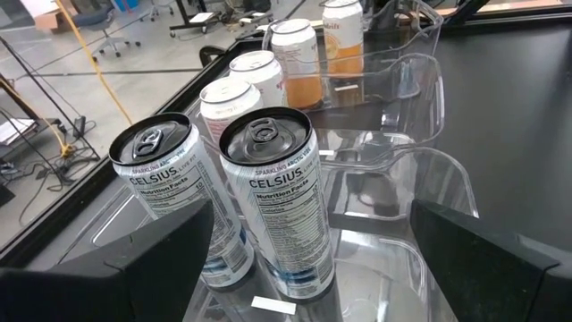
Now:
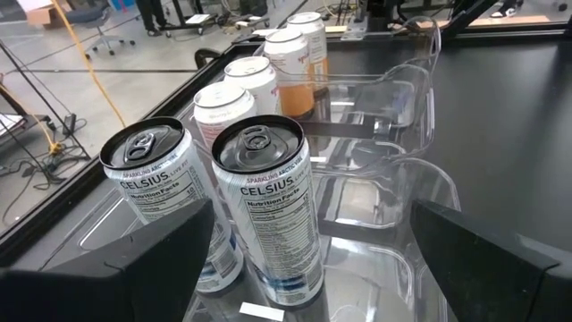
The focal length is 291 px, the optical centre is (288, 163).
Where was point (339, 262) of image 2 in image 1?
[349, 255]
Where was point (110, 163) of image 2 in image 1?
[119, 159]
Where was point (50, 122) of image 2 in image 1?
[61, 125]
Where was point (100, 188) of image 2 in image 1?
[111, 186]
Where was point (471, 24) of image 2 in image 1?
[479, 10]
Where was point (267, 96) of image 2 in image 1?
[273, 90]
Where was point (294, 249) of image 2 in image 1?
[304, 241]
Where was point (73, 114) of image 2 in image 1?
[83, 117]
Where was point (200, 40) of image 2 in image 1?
[204, 38]
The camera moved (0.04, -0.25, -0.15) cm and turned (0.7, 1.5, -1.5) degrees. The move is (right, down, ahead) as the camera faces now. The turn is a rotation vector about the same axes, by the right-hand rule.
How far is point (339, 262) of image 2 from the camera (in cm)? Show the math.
Match in image 1: (349, 255)
Lens distortion: small
With the camera's turn undone = (349, 255) rotated by (-0.7, -1.5, 1.5) degrees = (339, 260)
Shift in y = 260 − 262 = -2 px, too small to triangulate
Depth ≈ 26.6 cm
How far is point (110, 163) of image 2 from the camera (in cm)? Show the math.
Match in image 1: (119, 159)
Lens distortion: small
With the camera's turn undone = (119, 159) rotated by (-0.7, -1.5, 1.5) degrees = (109, 158)
Shift in y = 158 − 163 = -5 px, too small to triangulate
Depth ≈ 17.4 cm
